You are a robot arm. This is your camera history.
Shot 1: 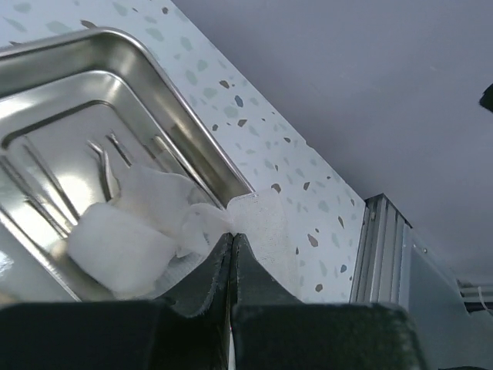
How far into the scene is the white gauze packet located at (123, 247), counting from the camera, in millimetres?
211 mm, roughly.
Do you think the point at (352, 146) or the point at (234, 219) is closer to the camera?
The point at (234, 219) is closer to the camera.
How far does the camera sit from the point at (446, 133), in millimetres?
Looks like 395 mm.
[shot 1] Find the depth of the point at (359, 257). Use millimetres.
426 mm or so.
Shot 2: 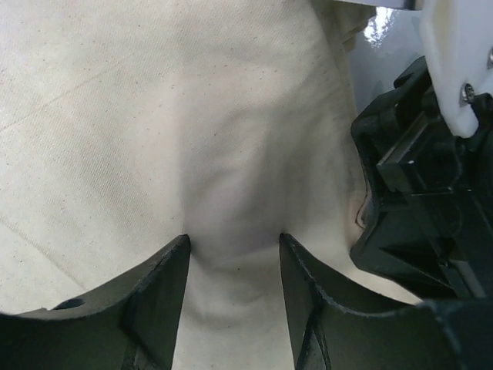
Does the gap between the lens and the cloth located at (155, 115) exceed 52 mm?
Yes.
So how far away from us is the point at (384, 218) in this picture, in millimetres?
Depth: 135 mm.
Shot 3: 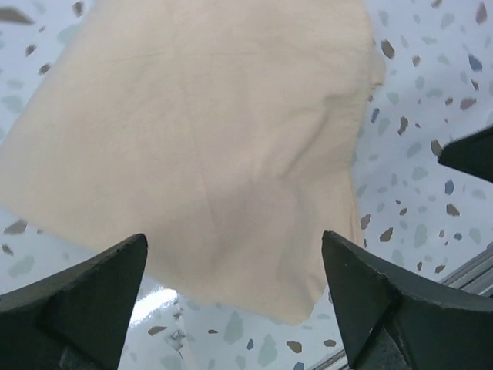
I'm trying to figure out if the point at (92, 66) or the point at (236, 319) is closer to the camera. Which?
I'd say the point at (92, 66).
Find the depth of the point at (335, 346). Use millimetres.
About 323 mm.
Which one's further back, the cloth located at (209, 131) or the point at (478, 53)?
I'd go with the point at (478, 53).
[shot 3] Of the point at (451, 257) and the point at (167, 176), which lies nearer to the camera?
The nearer one is the point at (167, 176).
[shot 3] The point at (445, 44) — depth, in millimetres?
It's 320 mm away.
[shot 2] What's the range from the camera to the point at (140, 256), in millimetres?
The point at (140, 256) sits about 148 mm away.
